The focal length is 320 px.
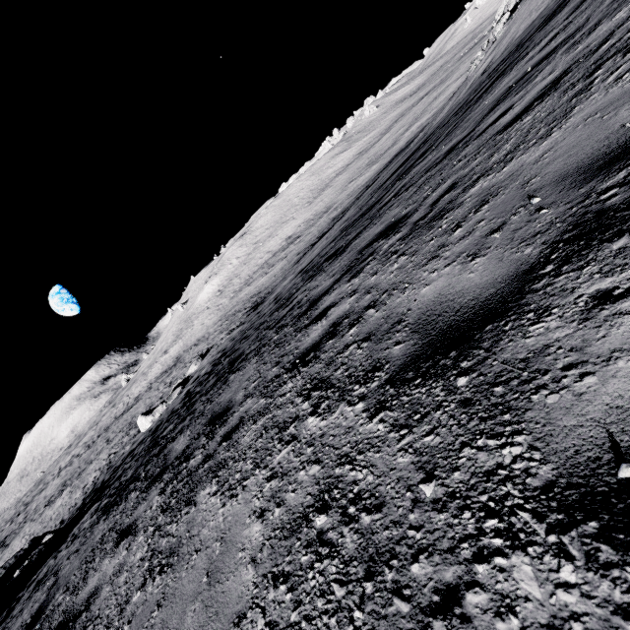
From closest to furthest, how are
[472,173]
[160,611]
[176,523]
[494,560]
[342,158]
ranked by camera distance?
[494,560] → [160,611] → [176,523] → [472,173] → [342,158]

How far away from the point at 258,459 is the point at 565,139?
3.58 metres

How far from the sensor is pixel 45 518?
33719 mm

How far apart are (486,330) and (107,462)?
37599 millimetres

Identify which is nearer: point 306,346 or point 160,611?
point 160,611

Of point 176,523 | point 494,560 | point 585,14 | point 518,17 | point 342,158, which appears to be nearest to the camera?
point 494,560

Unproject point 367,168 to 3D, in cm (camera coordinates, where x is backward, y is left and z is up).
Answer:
(-4475, -748, 2077)

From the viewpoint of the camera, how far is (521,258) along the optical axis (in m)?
1.80

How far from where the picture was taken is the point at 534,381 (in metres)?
1.18

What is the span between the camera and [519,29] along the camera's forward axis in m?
11.3

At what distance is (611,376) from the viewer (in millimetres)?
986

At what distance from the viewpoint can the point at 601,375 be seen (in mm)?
1011

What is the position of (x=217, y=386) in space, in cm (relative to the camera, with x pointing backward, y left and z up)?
(-809, 252, -183)

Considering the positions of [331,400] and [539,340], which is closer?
[539,340]

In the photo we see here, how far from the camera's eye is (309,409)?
102 inches

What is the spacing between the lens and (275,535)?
174cm

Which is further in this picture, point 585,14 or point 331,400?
point 585,14

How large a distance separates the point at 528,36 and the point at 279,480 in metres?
12.9

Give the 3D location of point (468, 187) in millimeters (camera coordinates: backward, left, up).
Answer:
(-3557, -1728, 1439)

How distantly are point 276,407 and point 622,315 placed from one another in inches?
110

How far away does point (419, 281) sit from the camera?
2703 mm

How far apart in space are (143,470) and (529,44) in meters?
14.0

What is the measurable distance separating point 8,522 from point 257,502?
107362 millimetres
